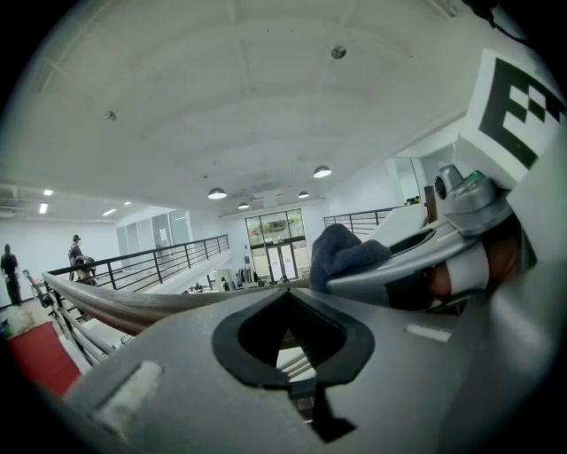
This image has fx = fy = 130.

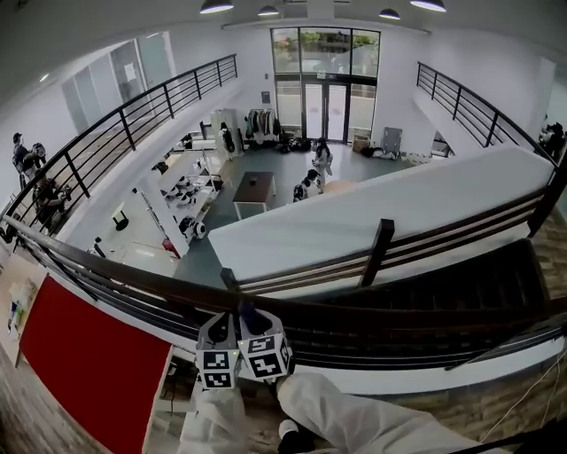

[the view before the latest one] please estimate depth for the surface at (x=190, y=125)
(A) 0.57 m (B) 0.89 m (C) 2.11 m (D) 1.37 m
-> C
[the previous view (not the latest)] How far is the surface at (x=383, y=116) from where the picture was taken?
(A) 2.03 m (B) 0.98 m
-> A
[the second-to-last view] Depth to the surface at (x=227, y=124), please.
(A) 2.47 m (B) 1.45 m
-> A
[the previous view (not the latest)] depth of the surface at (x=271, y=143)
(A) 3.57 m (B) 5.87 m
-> A
